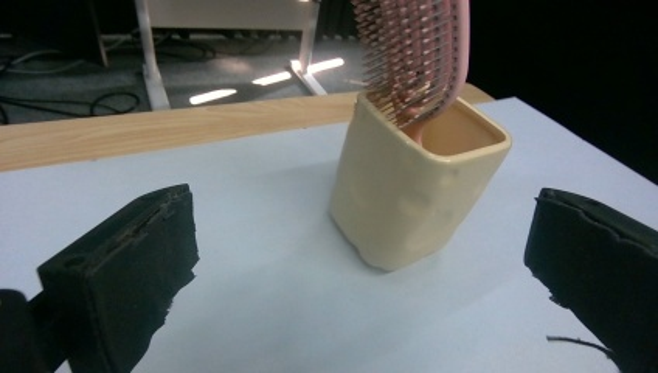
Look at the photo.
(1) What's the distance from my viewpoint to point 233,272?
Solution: Its depth is about 229mm.
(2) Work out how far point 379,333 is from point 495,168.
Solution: The distance is about 129mm.
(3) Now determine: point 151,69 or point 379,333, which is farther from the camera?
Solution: The farther one is point 151,69.
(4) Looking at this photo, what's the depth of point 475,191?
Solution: Its depth is about 220mm.
